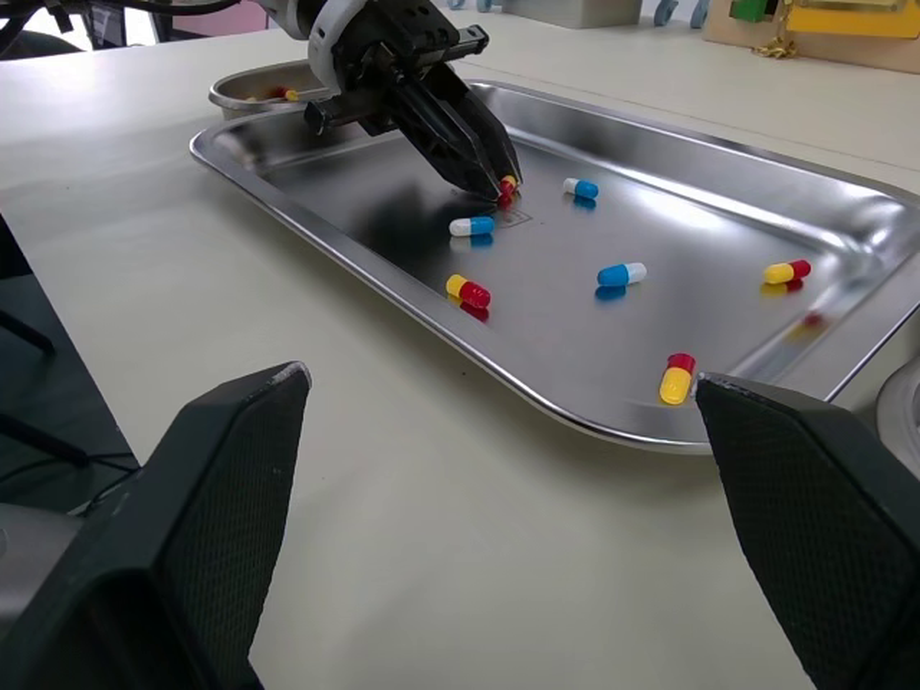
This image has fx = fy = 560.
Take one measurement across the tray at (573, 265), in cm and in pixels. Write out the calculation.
True size ≈ 25.5 cm
Endpoints: (222, 174), (880, 345)
Size in the image = √((880 − 222)² + (345 − 174)²) = 680 px
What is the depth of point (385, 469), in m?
0.16
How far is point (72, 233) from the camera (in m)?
0.27
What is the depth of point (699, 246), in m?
0.25
